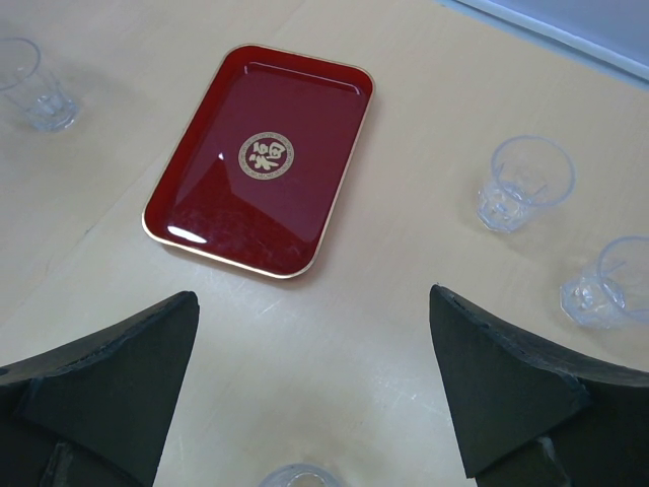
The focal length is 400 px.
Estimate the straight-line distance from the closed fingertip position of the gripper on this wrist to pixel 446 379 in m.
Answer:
0.05

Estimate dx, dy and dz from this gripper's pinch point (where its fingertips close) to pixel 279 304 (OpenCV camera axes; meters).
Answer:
(-0.035, 0.031, 0.197)

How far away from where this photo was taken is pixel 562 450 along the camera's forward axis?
66mm

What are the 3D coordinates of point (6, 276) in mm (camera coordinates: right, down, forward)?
(-294, 28, 364)

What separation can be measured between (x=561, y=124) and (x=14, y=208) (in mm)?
553

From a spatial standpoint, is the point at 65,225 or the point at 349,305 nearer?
the point at 349,305

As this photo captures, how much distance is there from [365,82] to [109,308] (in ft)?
1.08

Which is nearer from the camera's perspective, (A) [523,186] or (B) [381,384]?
(B) [381,384]

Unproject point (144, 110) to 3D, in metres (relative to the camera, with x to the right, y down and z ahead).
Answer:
(-0.195, -0.146, 0.427)

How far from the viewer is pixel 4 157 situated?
0.41 m

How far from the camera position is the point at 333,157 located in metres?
0.39

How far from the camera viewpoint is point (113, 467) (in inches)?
3.54

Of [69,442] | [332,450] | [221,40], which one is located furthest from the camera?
[221,40]

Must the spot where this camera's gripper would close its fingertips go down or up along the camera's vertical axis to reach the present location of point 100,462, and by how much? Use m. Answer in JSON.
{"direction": "down", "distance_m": 0.027}

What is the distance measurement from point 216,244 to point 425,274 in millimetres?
189

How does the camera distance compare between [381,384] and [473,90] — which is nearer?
[381,384]

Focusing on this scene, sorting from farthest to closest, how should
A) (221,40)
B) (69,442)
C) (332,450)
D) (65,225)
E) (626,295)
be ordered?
(221,40) → (65,225) → (626,295) → (332,450) → (69,442)

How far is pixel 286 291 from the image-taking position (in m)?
0.35

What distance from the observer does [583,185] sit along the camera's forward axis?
38.0 cm

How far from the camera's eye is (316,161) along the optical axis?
394 millimetres

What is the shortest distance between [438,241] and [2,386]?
1.107ft

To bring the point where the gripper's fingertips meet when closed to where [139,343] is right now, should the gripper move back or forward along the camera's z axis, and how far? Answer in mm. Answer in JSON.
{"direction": "back", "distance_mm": 46}

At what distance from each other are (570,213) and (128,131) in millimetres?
447

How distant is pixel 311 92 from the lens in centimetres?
42.5

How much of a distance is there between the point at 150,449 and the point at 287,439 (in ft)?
0.72

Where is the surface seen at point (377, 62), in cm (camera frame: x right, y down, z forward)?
(5.7, -20.3, 44.1)

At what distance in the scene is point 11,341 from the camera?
0.34 meters
